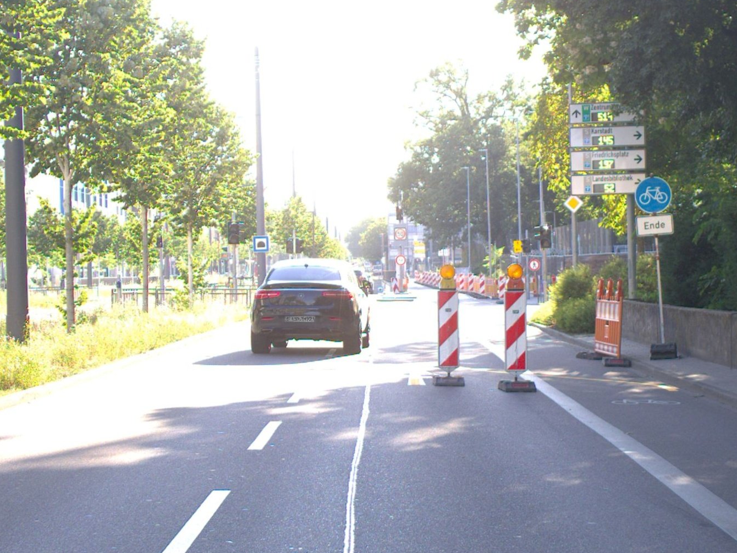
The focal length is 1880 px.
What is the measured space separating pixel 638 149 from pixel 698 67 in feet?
63.0

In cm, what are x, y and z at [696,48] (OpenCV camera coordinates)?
(448, -309, 2584)

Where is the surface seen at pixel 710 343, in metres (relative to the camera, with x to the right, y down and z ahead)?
(5.50, 1.06, 30.38)

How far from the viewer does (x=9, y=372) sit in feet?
73.7

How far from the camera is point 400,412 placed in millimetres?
20640

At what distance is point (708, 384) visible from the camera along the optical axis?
25.0m

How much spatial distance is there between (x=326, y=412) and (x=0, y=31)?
256 inches

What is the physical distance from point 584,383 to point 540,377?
1.24 metres

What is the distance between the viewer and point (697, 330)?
1240 inches

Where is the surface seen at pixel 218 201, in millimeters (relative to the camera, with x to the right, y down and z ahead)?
(-4269, -2100, 53373)

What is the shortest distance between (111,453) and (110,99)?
18070mm

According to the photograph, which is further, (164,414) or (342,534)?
(164,414)

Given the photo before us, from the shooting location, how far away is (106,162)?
34.3 metres

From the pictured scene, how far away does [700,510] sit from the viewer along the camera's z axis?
12.2 meters

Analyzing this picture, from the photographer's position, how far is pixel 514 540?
10813mm

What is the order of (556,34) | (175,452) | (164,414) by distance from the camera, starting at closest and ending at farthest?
(175,452), (164,414), (556,34)

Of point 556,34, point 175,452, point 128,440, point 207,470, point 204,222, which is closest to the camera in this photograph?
point 207,470

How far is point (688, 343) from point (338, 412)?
13.3m

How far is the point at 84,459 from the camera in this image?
15.4 meters

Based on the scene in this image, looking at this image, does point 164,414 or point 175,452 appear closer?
point 175,452

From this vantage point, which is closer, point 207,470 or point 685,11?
point 207,470

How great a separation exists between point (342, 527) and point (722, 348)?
18.5 meters

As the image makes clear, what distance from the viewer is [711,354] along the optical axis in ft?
98.7
